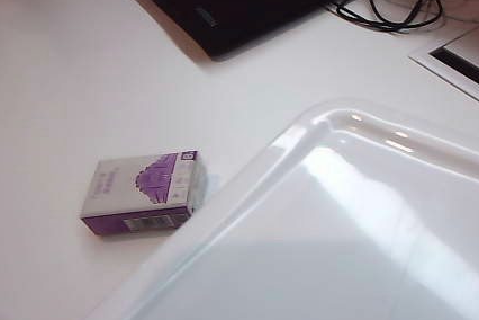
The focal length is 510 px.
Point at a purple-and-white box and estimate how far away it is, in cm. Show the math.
Pixel: (152, 192)
Endpoints: (86, 199), (200, 187)
Size in the image = sqrt((200 - 86)^2 + (199 - 187)^2) = 115 px
Real size ≈ 7.6 cm
Depth = focal length * real size / size in the image = 510 * 7.6 / 115 = 33.7 cm
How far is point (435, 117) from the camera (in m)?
0.39
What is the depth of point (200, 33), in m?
0.49
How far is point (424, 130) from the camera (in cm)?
38.3
